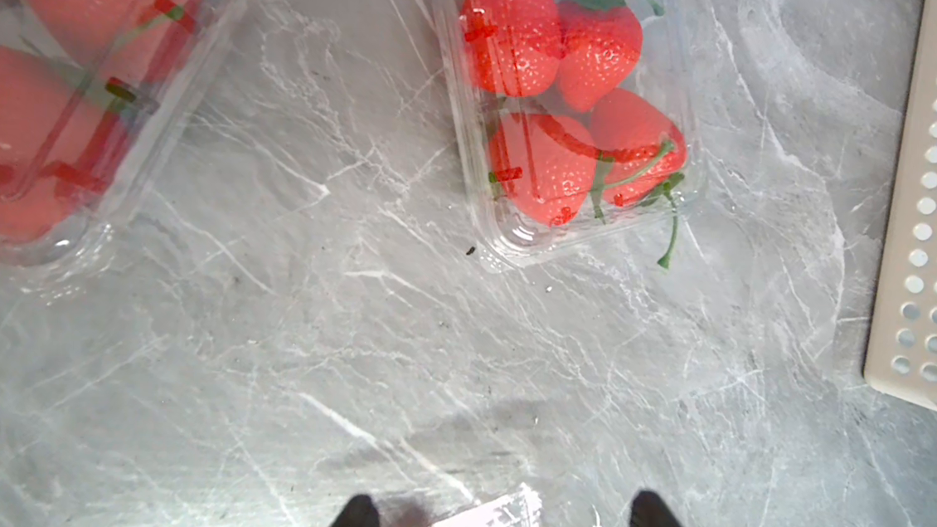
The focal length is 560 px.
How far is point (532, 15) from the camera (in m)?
0.19
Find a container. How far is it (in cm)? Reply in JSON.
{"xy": [571, 110], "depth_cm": 19.8}
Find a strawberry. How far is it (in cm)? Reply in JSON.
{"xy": [511, 11], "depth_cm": 18.6}
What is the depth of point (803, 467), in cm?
31.5
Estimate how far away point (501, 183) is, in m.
0.19
